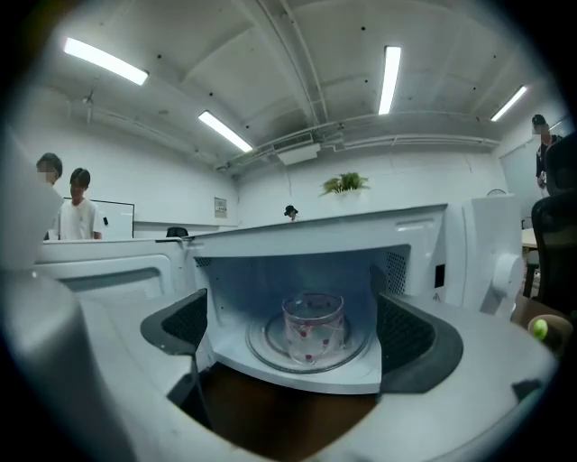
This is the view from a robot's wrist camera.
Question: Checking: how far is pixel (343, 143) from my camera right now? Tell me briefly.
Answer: Approximately 2.54m.

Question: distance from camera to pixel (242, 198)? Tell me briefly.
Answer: Looks like 4.21m.

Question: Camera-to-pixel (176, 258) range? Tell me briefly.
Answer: It's 0.18m away.

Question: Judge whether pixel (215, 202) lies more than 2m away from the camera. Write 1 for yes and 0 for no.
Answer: 1

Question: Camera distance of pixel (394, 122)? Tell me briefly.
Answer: The camera is 2.34m from pixel (394, 122).

